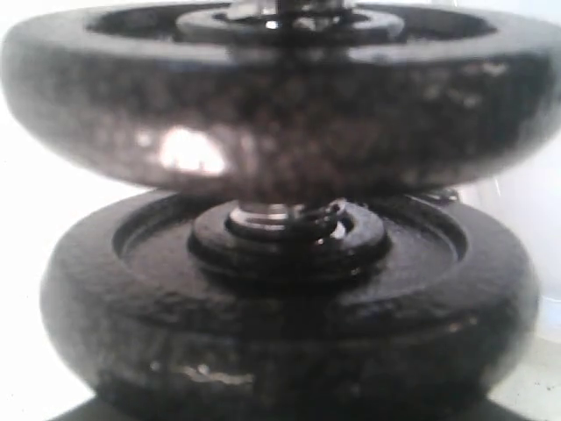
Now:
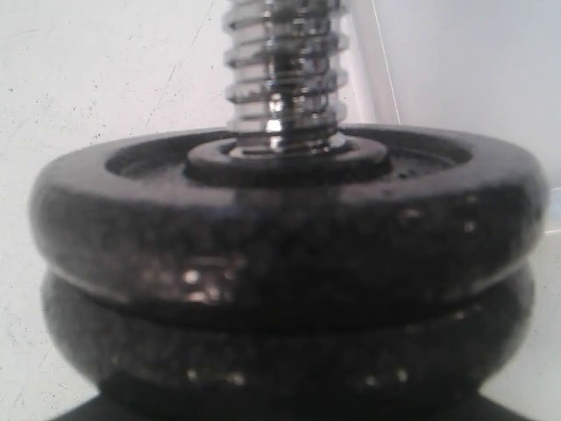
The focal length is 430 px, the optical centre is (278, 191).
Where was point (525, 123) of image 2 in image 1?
out of view
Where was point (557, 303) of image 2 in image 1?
out of view
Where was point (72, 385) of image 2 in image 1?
out of view
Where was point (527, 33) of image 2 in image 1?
out of view
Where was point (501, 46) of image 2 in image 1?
out of view
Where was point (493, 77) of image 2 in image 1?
out of view
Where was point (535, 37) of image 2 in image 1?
out of view
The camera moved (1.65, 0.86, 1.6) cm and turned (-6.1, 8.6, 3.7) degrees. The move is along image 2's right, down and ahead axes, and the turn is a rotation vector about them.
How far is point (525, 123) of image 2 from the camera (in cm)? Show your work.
Same point in image 1: out of view, so can't triangulate
Estimated depth ≈ 19.1 cm
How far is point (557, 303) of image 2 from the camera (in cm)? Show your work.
Same point in image 1: out of view, so can't triangulate
Estimated depth ≈ 17.1 cm
